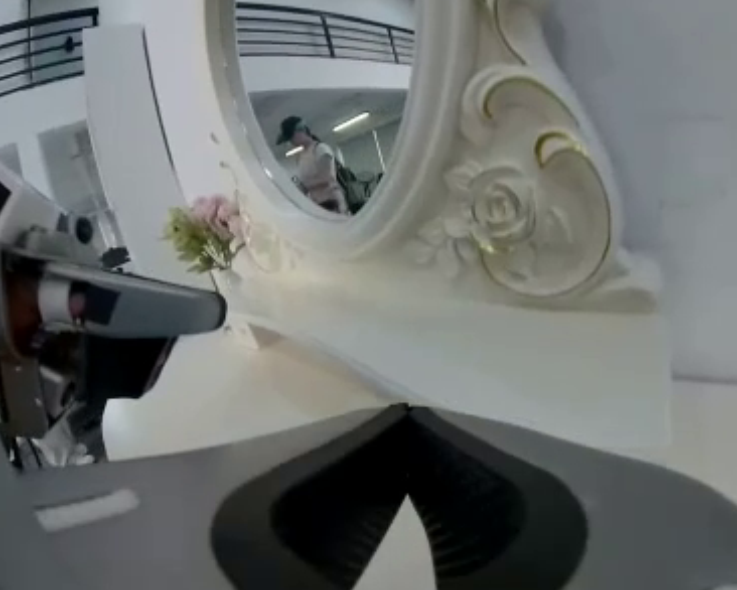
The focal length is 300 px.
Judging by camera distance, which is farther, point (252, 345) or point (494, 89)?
point (252, 345)

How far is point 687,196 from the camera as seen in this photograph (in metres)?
0.15

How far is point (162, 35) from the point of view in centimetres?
69.1

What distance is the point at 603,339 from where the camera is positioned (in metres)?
0.19

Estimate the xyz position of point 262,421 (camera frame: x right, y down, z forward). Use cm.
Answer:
(-13.8, 16.4, 37.9)

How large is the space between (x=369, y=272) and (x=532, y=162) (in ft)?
0.83

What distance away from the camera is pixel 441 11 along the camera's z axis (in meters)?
0.17

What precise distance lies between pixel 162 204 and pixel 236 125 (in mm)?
799

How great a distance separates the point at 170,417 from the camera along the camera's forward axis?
433 mm

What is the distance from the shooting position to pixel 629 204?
18.3cm

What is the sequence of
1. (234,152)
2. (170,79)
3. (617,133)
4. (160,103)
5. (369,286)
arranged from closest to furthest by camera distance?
(617,133)
(369,286)
(234,152)
(170,79)
(160,103)

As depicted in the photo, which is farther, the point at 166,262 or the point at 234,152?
the point at 166,262

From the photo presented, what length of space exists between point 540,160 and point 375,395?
11.97 inches

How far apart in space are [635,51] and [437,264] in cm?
25.8

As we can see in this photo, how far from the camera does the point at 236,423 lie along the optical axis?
0.39m

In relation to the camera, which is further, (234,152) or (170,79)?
(170,79)

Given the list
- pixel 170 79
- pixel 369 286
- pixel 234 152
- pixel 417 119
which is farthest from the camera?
pixel 170 79

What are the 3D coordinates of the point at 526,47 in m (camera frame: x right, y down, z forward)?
(0.106, -0.172, 0.153)

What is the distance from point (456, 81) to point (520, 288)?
0.18 metres

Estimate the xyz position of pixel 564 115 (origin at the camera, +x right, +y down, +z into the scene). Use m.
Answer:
(0.131, -0.121, 0.158)

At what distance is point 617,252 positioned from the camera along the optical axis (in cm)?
17.5

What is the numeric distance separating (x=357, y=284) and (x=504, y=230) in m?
0.25

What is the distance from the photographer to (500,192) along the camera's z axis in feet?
0.69
